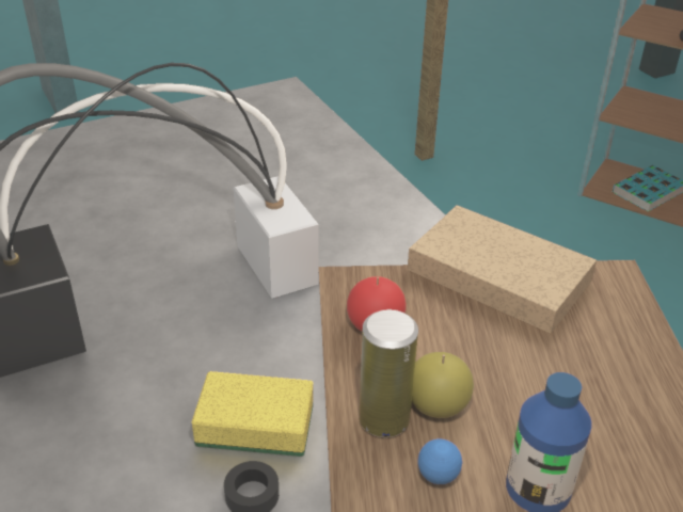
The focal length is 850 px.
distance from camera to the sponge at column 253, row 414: 33.4 inches
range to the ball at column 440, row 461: 31.5 inches
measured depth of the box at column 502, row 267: 41.0 inches
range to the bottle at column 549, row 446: 29.3 inches
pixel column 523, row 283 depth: 40.0 inches
